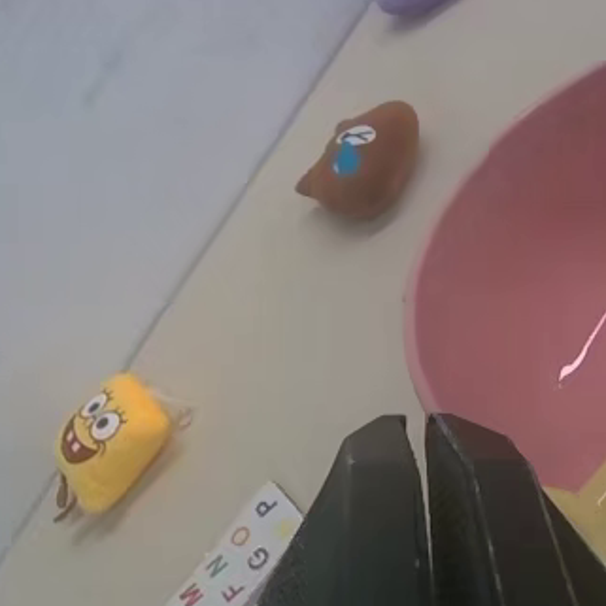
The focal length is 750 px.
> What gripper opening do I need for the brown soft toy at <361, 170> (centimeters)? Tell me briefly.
The estimated width of the brown soft toy at <361, 170> is 6.3 cm.
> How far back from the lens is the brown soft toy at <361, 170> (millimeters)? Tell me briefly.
The depth of the brown soft toy at <361, 170> is 512 mm.
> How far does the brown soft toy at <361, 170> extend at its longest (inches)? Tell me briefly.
Lengthwise, the brown soft toy at <361, 170> comes in at around 3.7 in.
